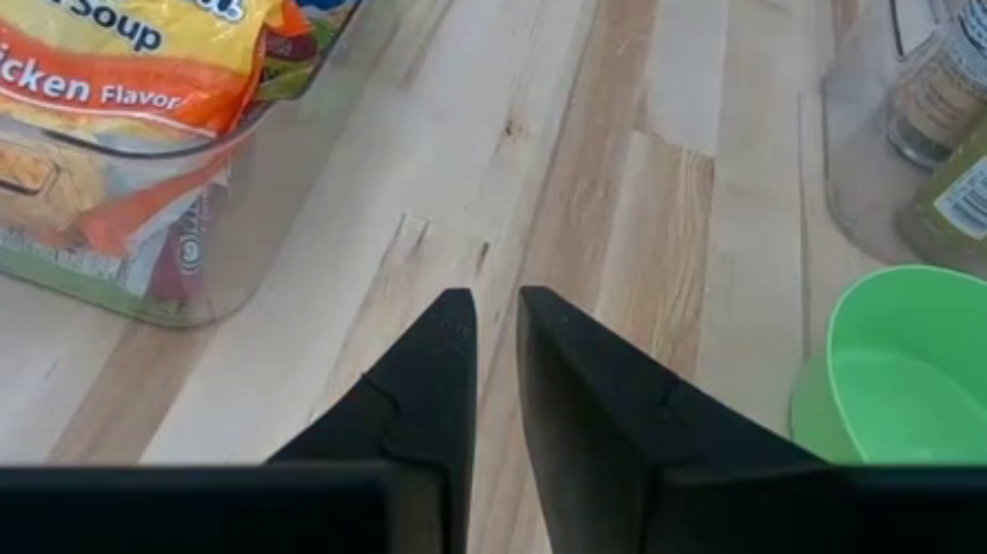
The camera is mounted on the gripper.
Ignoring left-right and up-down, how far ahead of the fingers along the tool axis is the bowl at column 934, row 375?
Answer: 158 mm
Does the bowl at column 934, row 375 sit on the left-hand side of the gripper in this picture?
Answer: No
